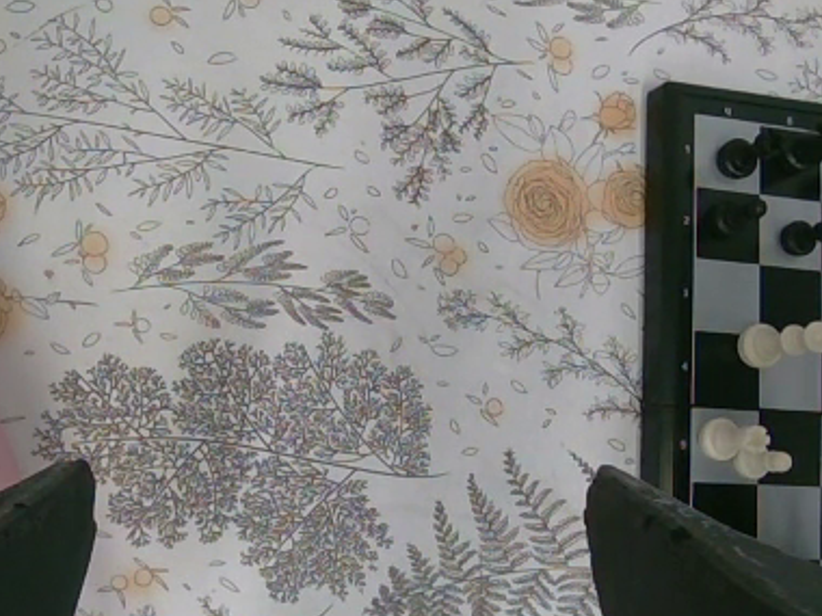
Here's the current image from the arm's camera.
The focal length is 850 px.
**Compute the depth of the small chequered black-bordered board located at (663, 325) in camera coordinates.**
36.0 centimetres

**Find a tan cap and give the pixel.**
I don't see any tan cap in this image.

